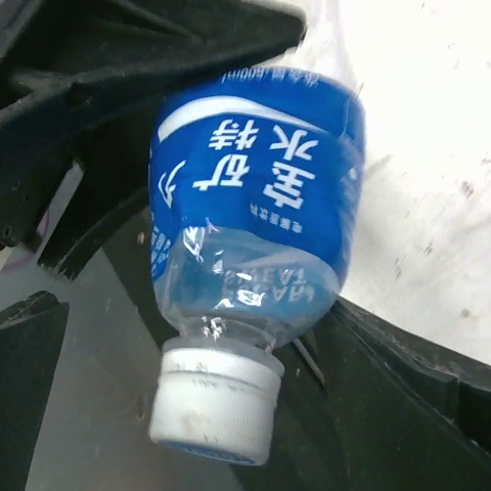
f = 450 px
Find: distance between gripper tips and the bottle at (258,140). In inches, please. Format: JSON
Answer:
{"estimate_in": 2.3}
